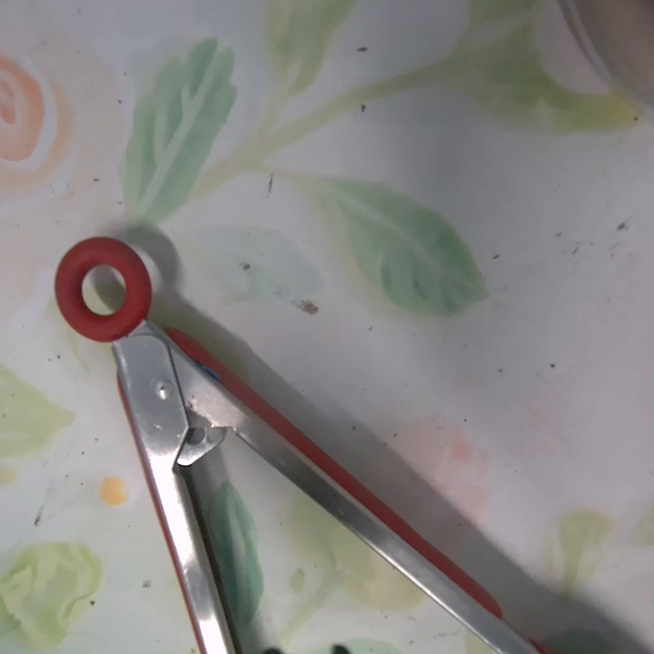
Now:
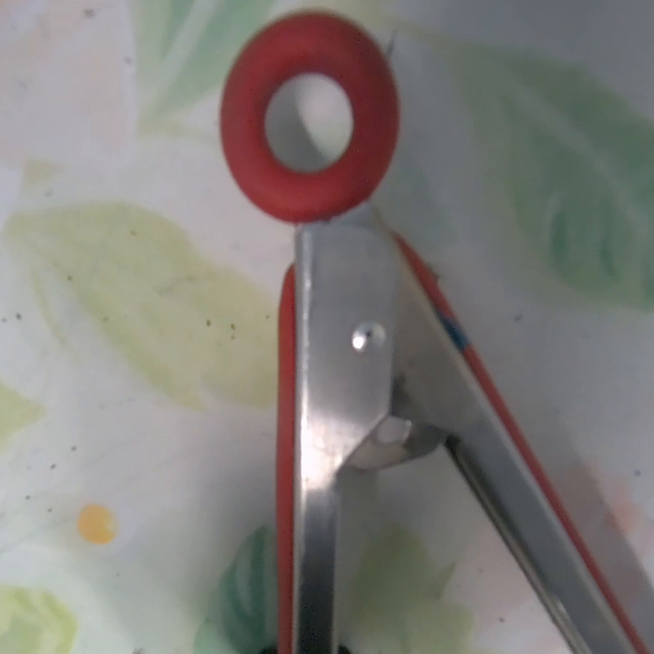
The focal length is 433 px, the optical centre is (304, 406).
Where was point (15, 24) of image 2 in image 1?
[53, 190]
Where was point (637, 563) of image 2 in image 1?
[479, 483]
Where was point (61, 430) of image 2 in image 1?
[87, 428]
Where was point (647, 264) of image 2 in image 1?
[444, 288]
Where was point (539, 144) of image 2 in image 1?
[365, 226]
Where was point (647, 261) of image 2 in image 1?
[443, 287]
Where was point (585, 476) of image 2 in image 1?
[432, 426]
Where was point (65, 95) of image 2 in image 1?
[83, 225]
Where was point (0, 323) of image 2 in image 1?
[46, 362]
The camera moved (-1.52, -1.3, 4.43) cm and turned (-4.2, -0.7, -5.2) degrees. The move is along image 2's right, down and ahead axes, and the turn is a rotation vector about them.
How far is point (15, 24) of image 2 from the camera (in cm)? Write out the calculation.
Match in image 1: (53, 190)
Lens distortion: small, but non-square pixels can throw off triangulation
Estimated depth ≈ 6.5 cm
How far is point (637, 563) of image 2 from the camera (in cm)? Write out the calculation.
Match in image 1: (479, 483)
Lens distortion: small, but non-square pixels can throw off triangulation
Estimated depth ≈ 8.9 cm
